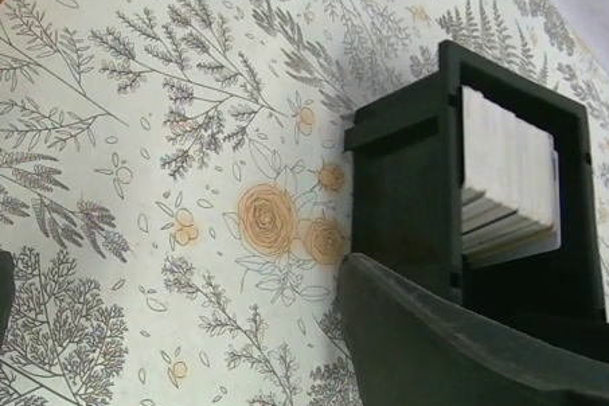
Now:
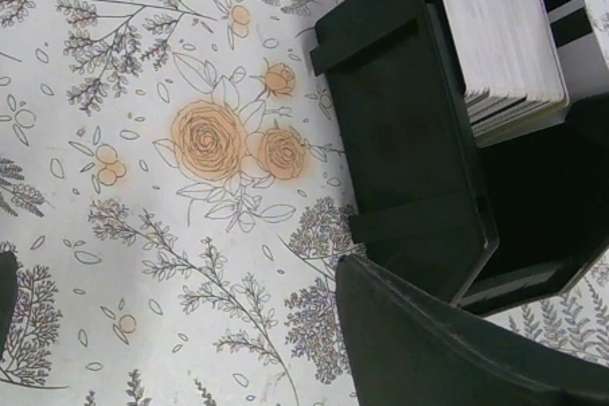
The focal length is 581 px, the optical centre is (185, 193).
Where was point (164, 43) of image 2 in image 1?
[243, 130]
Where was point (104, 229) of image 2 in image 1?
[173, 282]
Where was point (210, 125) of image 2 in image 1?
[270, 207]
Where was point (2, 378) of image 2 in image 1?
[70, 399]
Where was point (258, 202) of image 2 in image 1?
[300, 281]
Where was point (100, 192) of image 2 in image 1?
[174, 250]
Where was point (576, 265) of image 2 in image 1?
hidden
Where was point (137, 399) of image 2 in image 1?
out of view
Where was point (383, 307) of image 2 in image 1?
on the gripper
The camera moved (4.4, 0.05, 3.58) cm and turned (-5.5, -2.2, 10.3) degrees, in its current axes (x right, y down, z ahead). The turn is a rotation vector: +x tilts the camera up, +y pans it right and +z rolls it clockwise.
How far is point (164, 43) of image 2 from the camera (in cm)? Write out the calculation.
Match in image 1: (243, 130)
Lens distortion: small
Without the rotation = (243, 130) rotated by (5.5, 2.2, -10.3) degrees = (249, 61)
Disparity in x = 249 - 164 = 85 px
Pixels from centre = 249 - 185 = 64 px
Depth = (focal length × move right - pixels from centre × move ahead) / disparity = (581 × 4.4 - 64 × 3.58) / 85 = (2556.4 - 229.12) / 85 = 2327.28 / 85 = 27.4 cm
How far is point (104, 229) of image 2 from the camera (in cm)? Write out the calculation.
Match in image 1: (173, 282)
Lens distortion: small
Without the rotation = (173, 282) rotated by (5.5, 2.2, -10.3) degrees = (206, 225)
Disparity in x = 206 - 104 = 102 px
Pixels from centre = 206 - 185 = 21 px
Depth = (focal length × move right - pixels from centre × move ahead) / disparity = (581 × 4.4 - 21 × 3.58) / 102 = (2556.4 - 75.18) / 102 = 2481.22 / 102 = 24.3 cm
